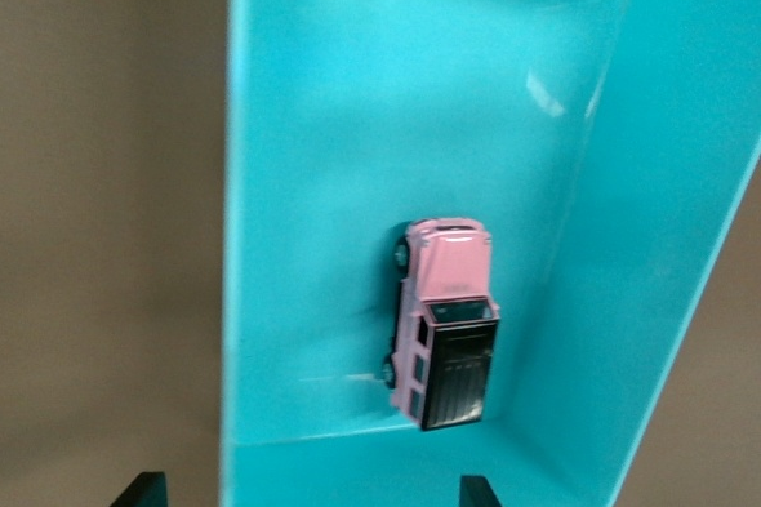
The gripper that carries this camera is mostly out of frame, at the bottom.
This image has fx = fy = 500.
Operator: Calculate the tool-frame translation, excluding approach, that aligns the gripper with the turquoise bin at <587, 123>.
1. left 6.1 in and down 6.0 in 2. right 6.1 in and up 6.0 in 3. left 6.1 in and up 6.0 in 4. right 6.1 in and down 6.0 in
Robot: 2
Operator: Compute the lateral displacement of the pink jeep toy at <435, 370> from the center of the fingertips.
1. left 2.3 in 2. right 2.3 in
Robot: 2
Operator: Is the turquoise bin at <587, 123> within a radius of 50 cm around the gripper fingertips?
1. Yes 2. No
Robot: 1
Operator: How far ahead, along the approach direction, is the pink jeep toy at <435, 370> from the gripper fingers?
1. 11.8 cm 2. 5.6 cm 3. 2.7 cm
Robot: 1
